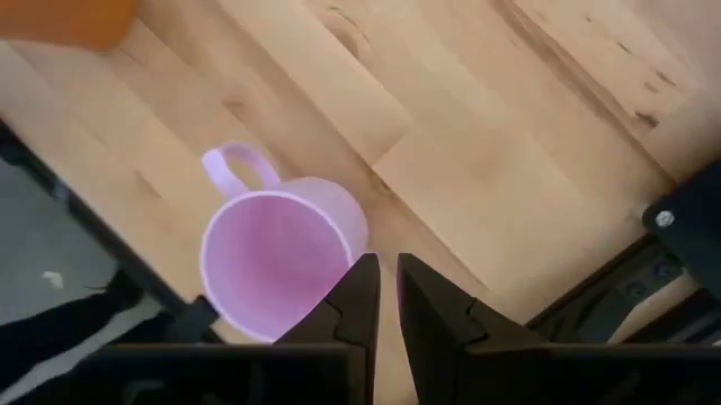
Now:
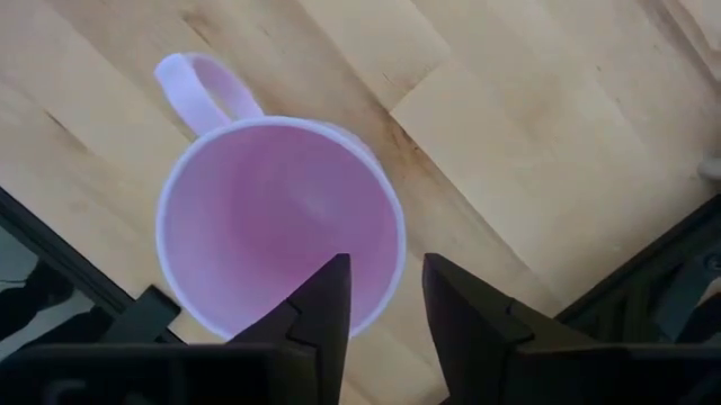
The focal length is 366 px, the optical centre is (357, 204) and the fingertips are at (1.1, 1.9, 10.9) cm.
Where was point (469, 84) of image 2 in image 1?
[431, 147]
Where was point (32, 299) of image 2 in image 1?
[109, 304]
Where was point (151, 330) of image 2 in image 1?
[199, 328]
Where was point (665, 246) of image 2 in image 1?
[600, 276]
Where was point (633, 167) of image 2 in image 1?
[572, 209]
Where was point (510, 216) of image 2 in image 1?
[470, 245]
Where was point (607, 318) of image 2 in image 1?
[549, 332]
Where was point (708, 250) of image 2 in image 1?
[630, 279]
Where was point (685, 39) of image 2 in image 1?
[605, 109]
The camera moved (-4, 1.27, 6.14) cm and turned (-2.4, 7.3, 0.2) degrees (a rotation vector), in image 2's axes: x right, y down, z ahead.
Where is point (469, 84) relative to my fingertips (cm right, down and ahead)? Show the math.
Same point in image 1: (431, 147)
Lens distortion: small
With the camera's turn undone = (431, 147) rotated by (2.4, -7.3, -0.2) degrees = (384, 132)
Disparity in x = 384 − 469 = -85 px
Pixels from centre = 384 − 357 = 27 px
Depth = (focal length × move right − pixels from centre × move ahead) / disparity = (366 × (-4) − 27 × 6.14) / (-85) = (-1464 − 165.78) / (-85) = -1629.78 / (-85) = 19.2 cm
Right of the camera = (x − centre x) × depth / focal length = (469 − 357) × 19.2 / 366 = 5.9 cm
Down from the camera = (y − centre y) × depth / focal length = (84 − 204) × 19.2 / 366 = -6.3 cm
From the fingertips = (right, down, depth) − fingertips = (5.9, -6.3, 19.2) − (1.1, 1.9, 10.9) = (4.8, -8.2, 8.3) cm
Between the fingers? no
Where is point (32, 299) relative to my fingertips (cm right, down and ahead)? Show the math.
Same point in image 1: (109, 304)
Lens distortion: small
With the camera's turn undone = (109, 304) rotated by (2.4, -7.3, -0.2) degrees = (38, 298)
Disparity in x = 38 − 32 = 6 px, too small to triangulate
Depth ≈ 21.6 cm
Right of the camera ≈ -19.4 cm
Down from the camera ≈ 5.7 cm
From the fingertips = (right, down, depth) − fingertips = (-19.4, 5.7, 21.6) − (1.1, 1.9, 10.9) = (-20.5, 3.8, 10.7) cm
Between the fingers? no
